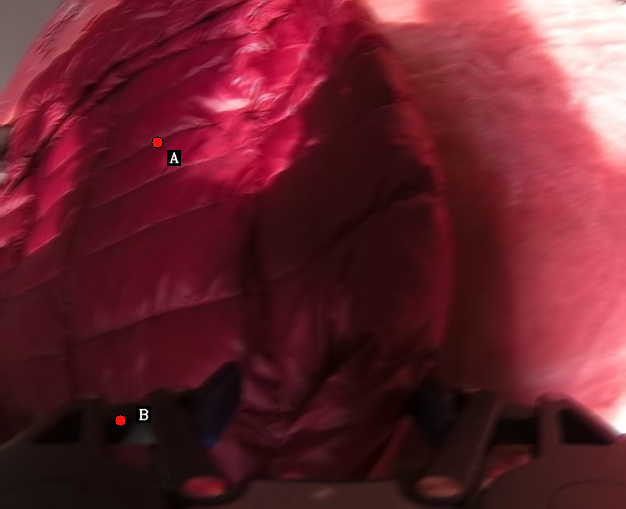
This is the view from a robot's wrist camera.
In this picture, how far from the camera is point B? 7.6 cm
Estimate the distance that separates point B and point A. 22.5 cm
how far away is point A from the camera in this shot 25.8 cm
